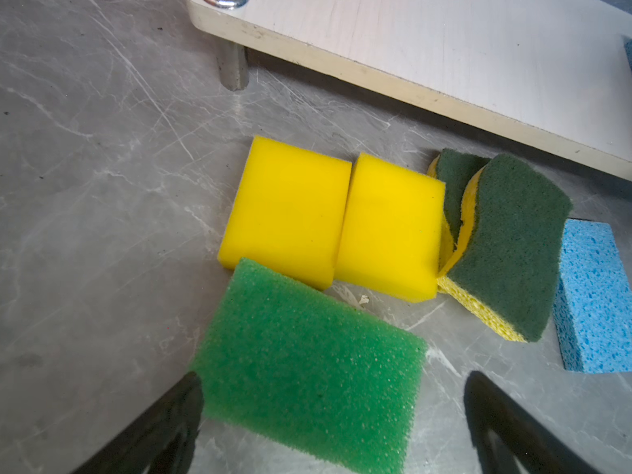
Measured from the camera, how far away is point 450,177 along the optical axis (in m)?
0.21

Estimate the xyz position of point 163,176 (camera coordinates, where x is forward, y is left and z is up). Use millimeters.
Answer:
(200, 106, 40)

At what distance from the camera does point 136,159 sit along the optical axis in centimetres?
20.0

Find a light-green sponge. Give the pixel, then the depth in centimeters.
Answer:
[309, 360], 14.0 centimeters

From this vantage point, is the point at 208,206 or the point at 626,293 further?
the point at 626,293

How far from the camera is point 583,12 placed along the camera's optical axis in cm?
24.4

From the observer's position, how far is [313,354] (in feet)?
0.46

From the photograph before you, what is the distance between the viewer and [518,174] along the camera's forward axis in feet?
0.62

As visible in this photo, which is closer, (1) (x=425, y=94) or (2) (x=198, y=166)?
(1) (x=425, y=94)

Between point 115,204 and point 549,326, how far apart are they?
34.1cm

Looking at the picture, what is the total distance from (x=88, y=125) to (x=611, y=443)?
44.4 centimetres

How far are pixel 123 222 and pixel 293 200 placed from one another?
11.1 centimetres

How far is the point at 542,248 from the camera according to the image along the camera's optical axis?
0.17m

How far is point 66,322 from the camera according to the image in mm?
166

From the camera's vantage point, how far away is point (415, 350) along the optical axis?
0.495 ft

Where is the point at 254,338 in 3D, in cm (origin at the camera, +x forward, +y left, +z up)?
(13.9, 3.0, -4.7)

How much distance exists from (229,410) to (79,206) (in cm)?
15.5

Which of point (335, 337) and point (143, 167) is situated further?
point (143, 167)
